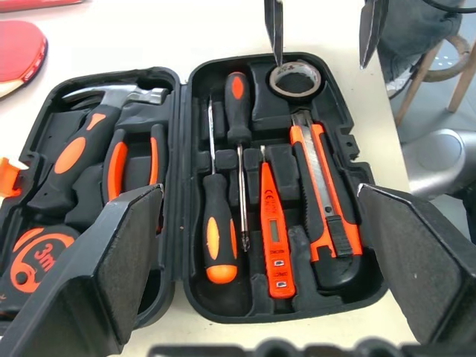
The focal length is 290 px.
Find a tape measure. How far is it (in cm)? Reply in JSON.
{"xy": [29, 257], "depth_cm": 19.5}
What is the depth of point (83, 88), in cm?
28.6
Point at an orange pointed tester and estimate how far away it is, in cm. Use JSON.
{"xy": [274, 237], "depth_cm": 20.2}
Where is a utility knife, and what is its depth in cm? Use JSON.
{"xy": [327, 216], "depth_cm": 21.0}
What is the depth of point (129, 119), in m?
0.26
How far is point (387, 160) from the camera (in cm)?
25.1
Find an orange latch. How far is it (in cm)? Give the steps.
Pixel: (8, 178)
Edges: (10, 163), (10, 197)
Size in pixels = 197 - 163 = 34 px
Physical size: about 2.8 cm
Depth = focal length * physical size / size in pixels = 290 * 2.8 / 34 = 23.9 cm
